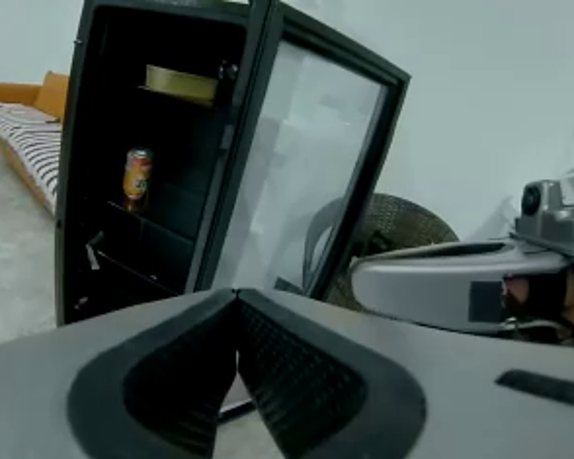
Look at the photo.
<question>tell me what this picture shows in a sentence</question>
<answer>a gripper is pointed toward an open black fridge with a glass door, with a drink can and a yellowish dish on its shelves and another robot arm part off to the right.</answer>
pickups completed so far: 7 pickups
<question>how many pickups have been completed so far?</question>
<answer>7 pickups have been completed so far.</answer>
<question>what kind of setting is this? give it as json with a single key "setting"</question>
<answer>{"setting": "indoor room"}</answer>
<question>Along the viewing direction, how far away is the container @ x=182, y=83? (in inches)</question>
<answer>around 19.9 in</answer>
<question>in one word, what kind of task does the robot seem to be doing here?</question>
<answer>fetching</answer>
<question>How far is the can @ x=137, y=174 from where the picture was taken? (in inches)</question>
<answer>around 24.0 in</answer>
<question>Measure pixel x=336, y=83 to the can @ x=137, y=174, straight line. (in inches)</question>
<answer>around 18.7 in</answer>
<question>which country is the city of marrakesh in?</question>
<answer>it's in morocco</answer>
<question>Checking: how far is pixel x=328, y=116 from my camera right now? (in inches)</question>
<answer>around 19.2 in</answer>
